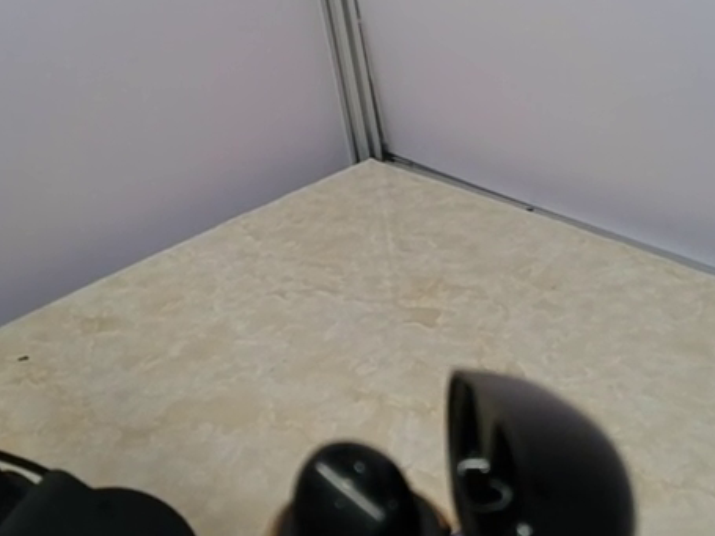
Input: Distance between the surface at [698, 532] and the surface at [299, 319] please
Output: 380 millimetres
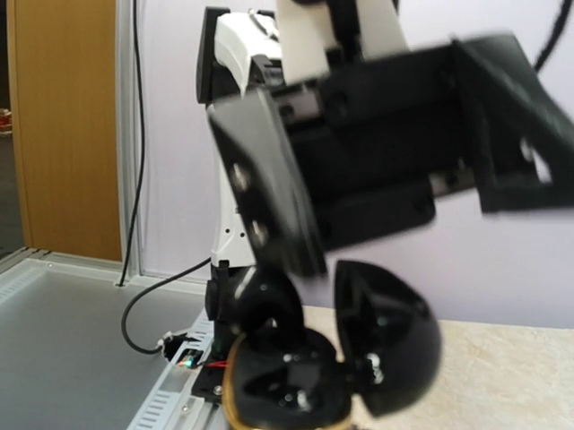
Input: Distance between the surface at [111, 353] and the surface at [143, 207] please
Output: 302 millimetres
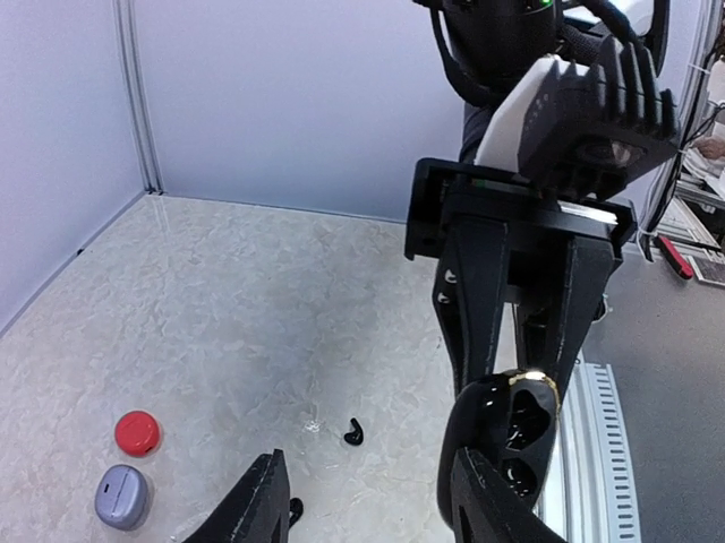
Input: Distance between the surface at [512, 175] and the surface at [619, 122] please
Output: 79 millimetres
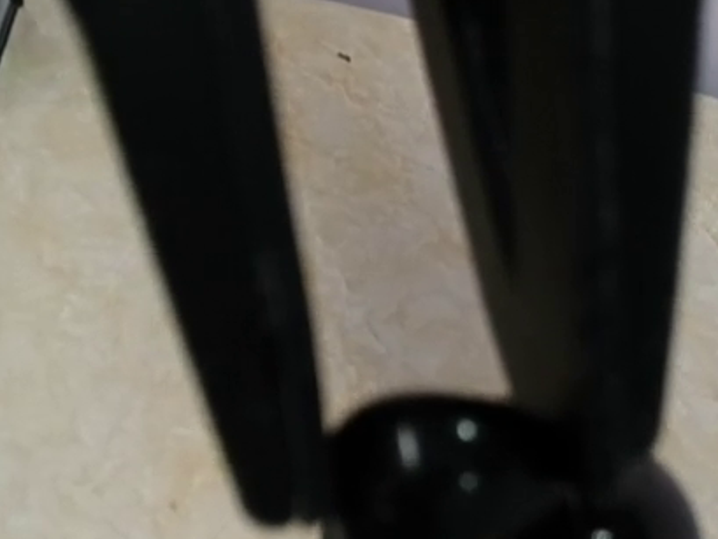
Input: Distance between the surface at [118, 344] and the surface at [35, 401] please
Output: 47 millimetres
